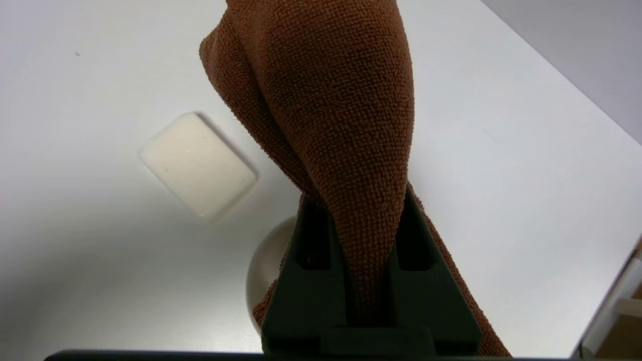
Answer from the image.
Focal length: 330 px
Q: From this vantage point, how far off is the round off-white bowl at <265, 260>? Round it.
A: 10 in
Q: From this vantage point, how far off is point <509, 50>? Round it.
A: 17 in
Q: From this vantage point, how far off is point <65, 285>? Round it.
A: 10 in
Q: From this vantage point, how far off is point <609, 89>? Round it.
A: 15 in
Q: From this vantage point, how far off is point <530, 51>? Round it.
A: 17 in
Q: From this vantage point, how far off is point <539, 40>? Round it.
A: 16 in
